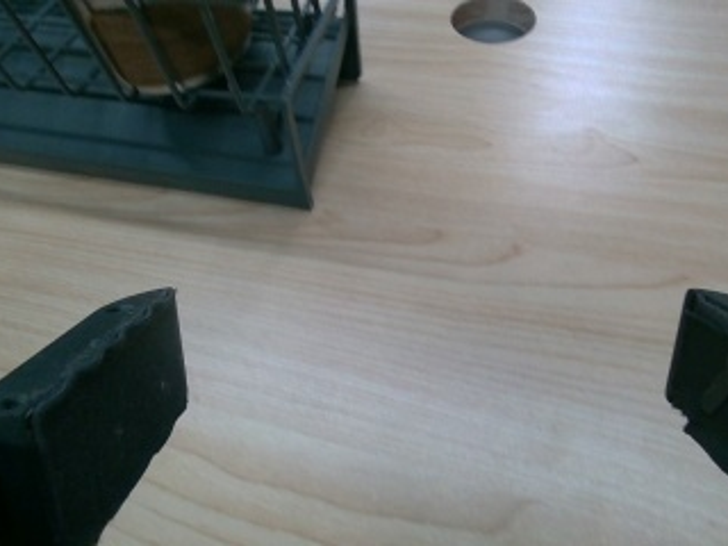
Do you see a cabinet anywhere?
Nope
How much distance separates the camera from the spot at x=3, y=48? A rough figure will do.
26 cm
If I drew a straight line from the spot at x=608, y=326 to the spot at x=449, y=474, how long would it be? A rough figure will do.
8 cm
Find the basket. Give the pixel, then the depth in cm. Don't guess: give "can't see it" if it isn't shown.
x=130, y=137, 24 cm
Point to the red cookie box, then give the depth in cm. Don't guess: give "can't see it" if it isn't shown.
can't see it
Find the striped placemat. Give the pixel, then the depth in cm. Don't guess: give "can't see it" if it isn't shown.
can't see it
